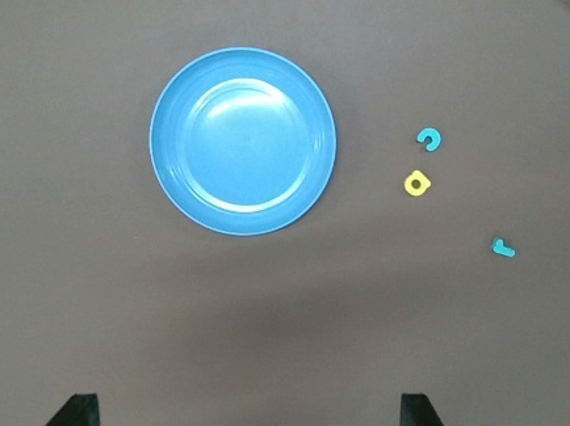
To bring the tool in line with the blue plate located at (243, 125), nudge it left.
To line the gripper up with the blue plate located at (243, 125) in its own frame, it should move 3 cm to the left and 12 cm up.
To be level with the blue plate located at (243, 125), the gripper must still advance 40 cm.
